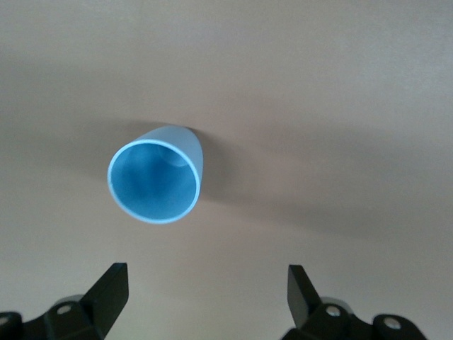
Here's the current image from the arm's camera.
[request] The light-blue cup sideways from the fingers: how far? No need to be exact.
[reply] Roughly 7 cm to the left.
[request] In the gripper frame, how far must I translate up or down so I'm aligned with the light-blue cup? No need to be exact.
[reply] Go 4 cm up.
